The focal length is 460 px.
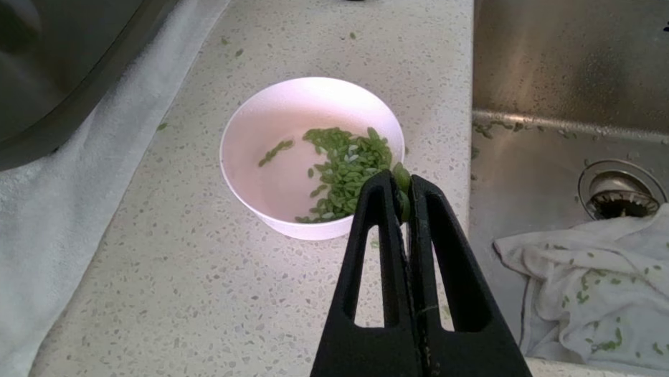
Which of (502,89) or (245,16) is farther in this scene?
(502,89)

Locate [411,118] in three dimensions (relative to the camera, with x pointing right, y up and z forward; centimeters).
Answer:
(6.0, 5.4, 36.1)

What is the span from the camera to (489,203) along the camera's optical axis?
1.820 feet

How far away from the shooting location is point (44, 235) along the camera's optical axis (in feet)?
1.033

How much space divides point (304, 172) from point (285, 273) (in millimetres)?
73

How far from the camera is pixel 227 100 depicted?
38.0 cm

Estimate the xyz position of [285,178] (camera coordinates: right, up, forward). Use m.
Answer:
(-0.034, 0.007, 0.326)

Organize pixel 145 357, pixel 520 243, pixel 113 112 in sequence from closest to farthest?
pixel 145 357
pixel 113 112
pixel 520 243

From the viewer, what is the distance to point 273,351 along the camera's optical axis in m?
0.271

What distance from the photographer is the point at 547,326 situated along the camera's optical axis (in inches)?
18.19

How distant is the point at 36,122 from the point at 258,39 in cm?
20.3

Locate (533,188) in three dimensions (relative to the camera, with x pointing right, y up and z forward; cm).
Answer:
(24.7, 0.0, 56.3)

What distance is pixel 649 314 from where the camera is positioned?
17.42 inches

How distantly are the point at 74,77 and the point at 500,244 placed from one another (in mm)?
438

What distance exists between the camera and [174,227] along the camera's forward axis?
0.318m

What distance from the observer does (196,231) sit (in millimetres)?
315

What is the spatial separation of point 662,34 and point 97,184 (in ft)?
1.912

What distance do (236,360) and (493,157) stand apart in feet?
1.439

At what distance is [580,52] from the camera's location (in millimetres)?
532

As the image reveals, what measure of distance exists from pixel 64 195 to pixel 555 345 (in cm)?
45.0

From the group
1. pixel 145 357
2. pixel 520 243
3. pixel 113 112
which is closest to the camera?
pixel 145 357

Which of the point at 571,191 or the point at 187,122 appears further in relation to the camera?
the point at 571,191

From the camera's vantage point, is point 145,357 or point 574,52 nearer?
point 145,357
